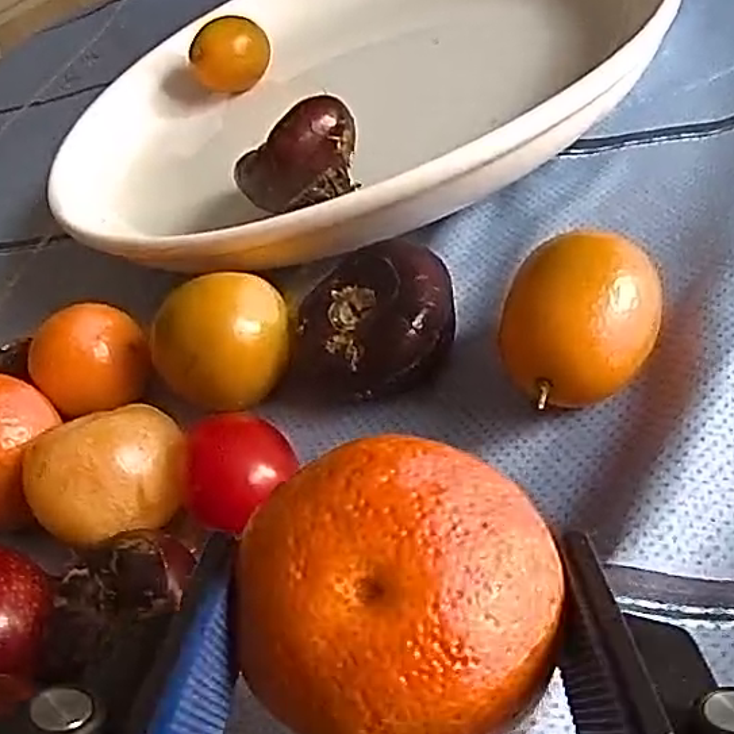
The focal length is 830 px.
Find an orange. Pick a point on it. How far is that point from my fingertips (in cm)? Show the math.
Where the fingertips would meet: at (409, 571), depth ≈ 12.9 cm
Orange: at (399, 577), depth ≈ 9.8 cm
Forward = object depth − fingertip depth = 9.8 − 12.9 = -3.1 cm
Right of the fingertips ≈ -0.2 cm
Down from the fingertips ≈ -0.8 cm
Total distance = √(forward² + right² + down²) = √((-3.1)² + (-0.2)² + (-0.8)²) = 3.2 cm
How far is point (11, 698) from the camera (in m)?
0.143
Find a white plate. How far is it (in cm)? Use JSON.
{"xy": [475, 46], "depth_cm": 33.1}
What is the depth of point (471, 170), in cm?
21.3
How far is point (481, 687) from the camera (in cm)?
9.5
